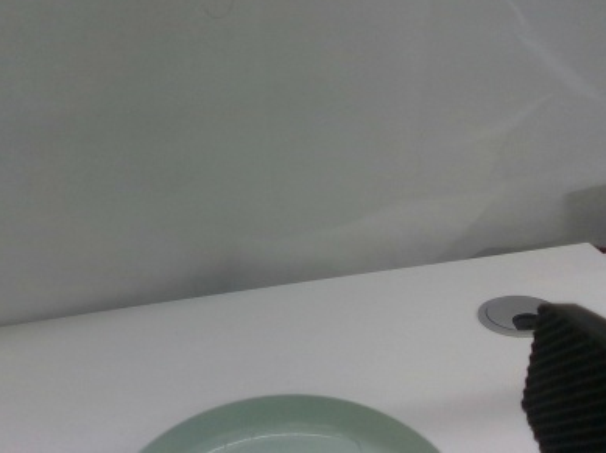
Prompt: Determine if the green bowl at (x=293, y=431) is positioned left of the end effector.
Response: nope

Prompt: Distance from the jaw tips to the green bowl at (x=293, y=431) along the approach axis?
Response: 24 cm from the fingertips.

